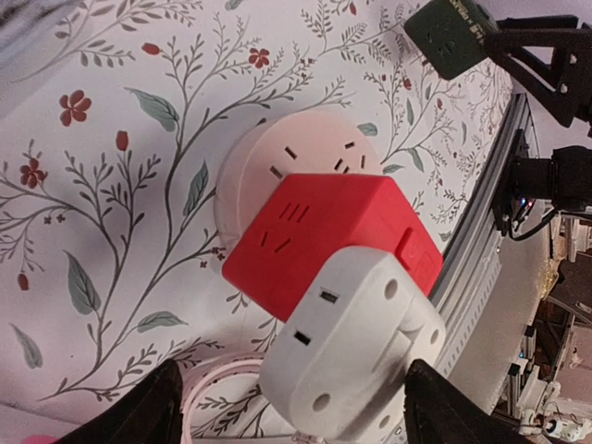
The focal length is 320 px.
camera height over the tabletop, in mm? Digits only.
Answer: 156
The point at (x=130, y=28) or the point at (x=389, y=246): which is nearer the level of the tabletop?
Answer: point at (x=130, y=28)
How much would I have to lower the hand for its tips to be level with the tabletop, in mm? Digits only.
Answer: 83
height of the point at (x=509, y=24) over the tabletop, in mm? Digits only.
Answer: 95
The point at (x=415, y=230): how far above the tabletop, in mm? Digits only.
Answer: 89
